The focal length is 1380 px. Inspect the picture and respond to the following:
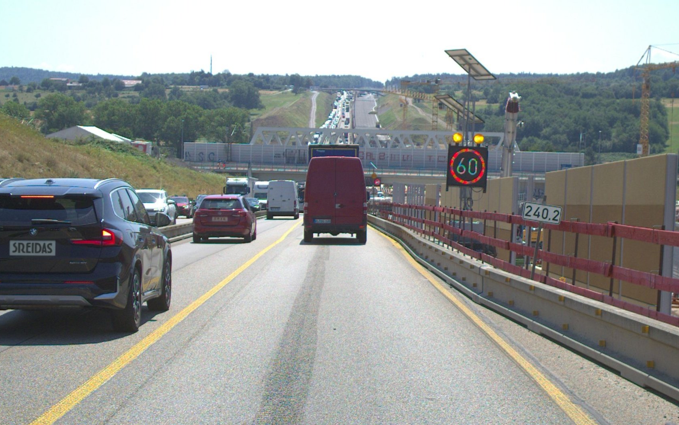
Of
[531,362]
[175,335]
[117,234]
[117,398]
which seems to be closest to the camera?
[117,398]

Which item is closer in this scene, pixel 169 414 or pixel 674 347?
pixel 169 414

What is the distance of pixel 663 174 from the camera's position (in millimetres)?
35208

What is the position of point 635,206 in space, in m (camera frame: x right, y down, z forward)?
(8.31, -0.16, 38.61)

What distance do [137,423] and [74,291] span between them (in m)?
4.29

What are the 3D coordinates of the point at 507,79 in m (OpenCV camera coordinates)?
(5.79, -4.54, 47.42)

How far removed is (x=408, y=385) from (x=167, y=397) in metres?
1.98

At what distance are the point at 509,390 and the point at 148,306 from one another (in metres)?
5.39

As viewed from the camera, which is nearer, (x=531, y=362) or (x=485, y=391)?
(x=485, y=391)

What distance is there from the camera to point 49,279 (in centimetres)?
1312

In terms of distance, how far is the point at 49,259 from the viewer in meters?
13.2

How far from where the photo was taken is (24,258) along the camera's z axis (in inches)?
518

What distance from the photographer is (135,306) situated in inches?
548

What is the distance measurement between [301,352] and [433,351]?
1275 millimetres

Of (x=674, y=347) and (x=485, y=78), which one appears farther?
(x=485, y=78)

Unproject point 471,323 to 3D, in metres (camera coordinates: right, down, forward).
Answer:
(1.55, 1.29, 16.19)

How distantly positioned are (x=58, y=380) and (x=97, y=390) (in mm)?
637

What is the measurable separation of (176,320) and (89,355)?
11.1 feet

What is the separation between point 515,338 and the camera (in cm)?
1451

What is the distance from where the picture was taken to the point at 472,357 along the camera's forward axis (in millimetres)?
12841

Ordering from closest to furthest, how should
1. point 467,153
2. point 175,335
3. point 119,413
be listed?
point 119,413, point 175,335, point 467,153

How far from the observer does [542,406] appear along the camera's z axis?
32.6 ft

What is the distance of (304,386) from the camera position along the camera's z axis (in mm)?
10785
